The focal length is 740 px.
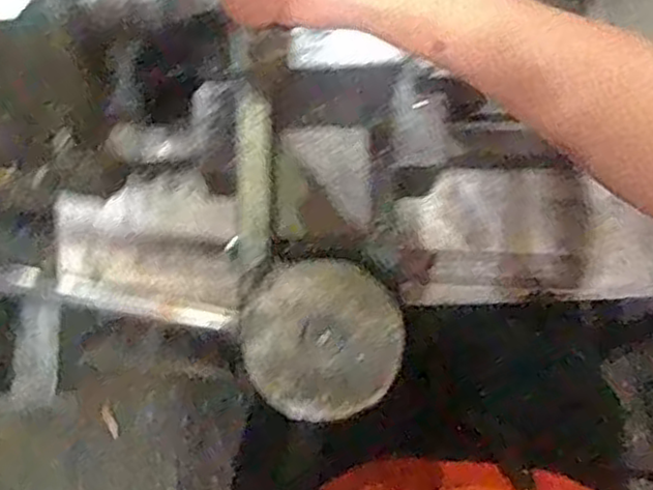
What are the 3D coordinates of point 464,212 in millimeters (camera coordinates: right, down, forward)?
(119, -27, 655)

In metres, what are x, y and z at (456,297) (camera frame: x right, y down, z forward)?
(0.117, 0.048, 0.671)

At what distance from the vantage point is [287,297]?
48.0 centimetres

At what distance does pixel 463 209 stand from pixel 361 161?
162 mm

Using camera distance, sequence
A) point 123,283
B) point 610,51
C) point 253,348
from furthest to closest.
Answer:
point 123,283, point 253,348, point 610,51

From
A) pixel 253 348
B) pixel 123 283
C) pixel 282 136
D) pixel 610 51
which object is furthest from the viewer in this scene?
pixel 123 283

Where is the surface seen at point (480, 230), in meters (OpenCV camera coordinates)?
(0.135, -0.012, 0.660)

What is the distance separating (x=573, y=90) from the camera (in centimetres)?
37.1

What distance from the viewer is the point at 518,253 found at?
667 mm

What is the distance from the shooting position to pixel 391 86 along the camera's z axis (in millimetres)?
542

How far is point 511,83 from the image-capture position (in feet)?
1.244

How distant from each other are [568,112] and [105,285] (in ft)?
1.417

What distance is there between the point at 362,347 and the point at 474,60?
189mm

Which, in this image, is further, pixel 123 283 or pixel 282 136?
pixel 123 283

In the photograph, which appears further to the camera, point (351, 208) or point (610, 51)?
point (351, 208)

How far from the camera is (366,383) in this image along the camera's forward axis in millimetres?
460

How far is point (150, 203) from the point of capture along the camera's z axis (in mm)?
633

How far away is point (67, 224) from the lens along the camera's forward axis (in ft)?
2.075

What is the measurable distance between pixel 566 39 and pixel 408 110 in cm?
18.8

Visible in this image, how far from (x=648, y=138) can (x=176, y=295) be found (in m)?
0.423

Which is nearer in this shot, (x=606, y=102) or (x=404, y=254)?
(x=606, y=102)

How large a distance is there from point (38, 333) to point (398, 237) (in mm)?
351

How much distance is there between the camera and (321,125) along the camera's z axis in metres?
0.521
